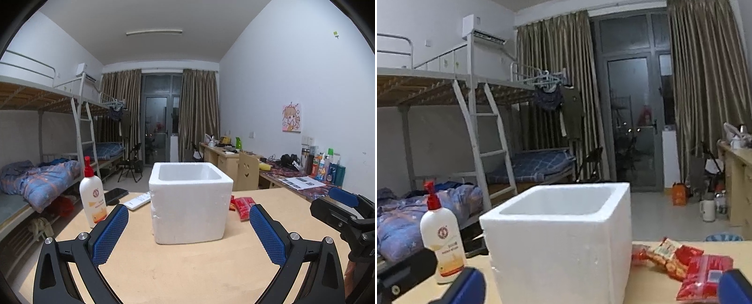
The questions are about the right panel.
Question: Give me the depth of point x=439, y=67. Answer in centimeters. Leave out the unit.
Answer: 289

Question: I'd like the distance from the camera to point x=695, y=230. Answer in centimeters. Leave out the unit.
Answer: 230

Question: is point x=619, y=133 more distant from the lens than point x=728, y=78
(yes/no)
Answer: yes

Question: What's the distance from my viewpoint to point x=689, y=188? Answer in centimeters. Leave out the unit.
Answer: 317

